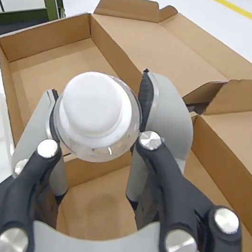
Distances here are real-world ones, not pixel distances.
**Question:** Work out how far pixel (x=232, y=223) is from pixel (x=151, y=160). Tell me briefly.
**Answer:** It comes to 1.2 inches.

**Question:** Farther one, pixel (x=117, y=194) or pixel (x=151, y=160)? Tell me briefly.
**Answer:** Pixel (x=117, y=194) is further.

**Question:** From the camera, how far is pixel (x=71, y=134)? Tell me briefly.
**Answer:** About 3.9 inches.

**Question:** How far off is pixel (x=111, y=213) from whoever took this picture? Tell me briefly.
**Answer:** Pixel (x=111, y=213) sits about 12.1 inches away.

**Question:** How much extra depth does pixel (x=169, y=19) have over pixel (x=234, y=81)? Tell me briefly.
**Answer:** I'd say 11.0 inches.

**Question:** Can you measure pixel (x=111, y=213) to pixel (x=234, y=81)? Tell me briefly.
**Answer:** 9.2 inches or so.

**Question:** How much distance separates the camera from pixel (x=232, y=223)? Tell me briefly.
**Answer:** About 2.9 inches.

